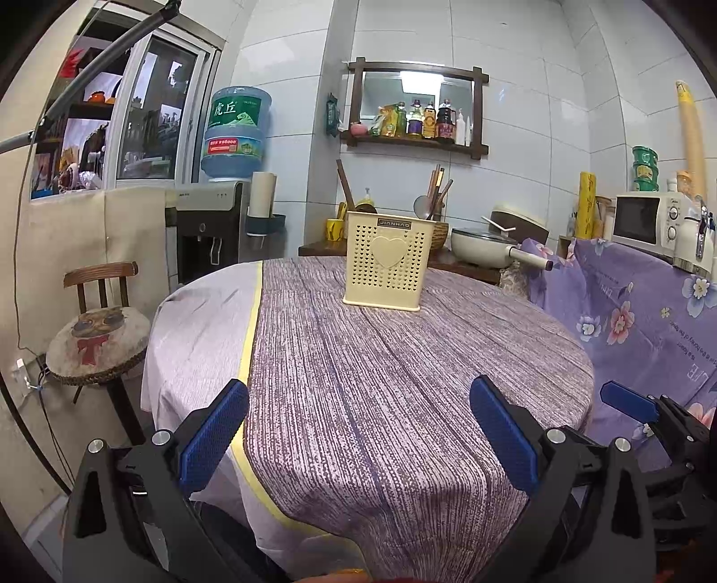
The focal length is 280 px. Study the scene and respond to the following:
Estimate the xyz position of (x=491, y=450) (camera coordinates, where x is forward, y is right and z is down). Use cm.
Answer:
(17.4, 10.4, 11.7)

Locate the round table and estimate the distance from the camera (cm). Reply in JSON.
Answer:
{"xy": [403, 403], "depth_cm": 23.4}

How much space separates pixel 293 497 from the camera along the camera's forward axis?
0.15m

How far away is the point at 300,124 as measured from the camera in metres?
0.97

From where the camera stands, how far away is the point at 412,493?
14.7 cm

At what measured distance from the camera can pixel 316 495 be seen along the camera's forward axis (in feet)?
0.50

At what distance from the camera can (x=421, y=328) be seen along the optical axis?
15.27 inches

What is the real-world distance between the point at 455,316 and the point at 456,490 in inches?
13.52

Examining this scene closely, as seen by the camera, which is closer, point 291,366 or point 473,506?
point 473,506

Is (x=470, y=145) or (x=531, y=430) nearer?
(x=531, y=430)

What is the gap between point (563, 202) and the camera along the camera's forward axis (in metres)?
1.16

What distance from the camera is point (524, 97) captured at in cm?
101.6

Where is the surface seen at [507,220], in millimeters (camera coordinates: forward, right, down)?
(1065, 664, -361)

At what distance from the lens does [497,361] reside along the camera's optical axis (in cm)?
31.5

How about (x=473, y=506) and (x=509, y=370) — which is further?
(x=509, y=370)

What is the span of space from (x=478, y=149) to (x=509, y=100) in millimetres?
422

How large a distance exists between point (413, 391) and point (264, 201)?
0.87m

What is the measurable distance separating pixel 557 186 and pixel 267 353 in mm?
1634
